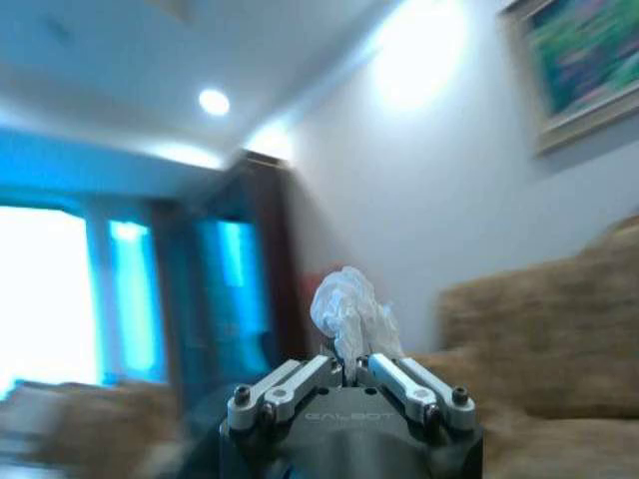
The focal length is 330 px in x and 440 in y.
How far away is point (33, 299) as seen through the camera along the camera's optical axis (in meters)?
2.832

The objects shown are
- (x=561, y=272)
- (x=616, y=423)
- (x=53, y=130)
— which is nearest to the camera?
(x=616, y=423)

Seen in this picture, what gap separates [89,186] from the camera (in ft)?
9.558

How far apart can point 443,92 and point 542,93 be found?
0.547 metres

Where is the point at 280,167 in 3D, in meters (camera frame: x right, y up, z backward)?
(-0.374, 0.520, -2.935)

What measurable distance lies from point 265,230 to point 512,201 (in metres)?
1.748

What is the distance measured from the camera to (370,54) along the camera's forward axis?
2.450m

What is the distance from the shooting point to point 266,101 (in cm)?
298.2

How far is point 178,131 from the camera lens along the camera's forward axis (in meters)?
3.005

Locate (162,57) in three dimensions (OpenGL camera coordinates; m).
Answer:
(-1.132, 0.995, -2.297)

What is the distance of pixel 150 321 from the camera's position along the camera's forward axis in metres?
3.669

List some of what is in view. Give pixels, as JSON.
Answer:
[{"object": "wad", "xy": [348, 304]}]

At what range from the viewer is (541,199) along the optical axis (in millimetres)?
1717

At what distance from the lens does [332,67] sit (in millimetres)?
2652

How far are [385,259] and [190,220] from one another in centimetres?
219.6

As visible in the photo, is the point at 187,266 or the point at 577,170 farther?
the point at 187,266

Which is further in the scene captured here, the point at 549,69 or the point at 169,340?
the point at 169,340

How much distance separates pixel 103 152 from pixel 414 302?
2550 millimetres
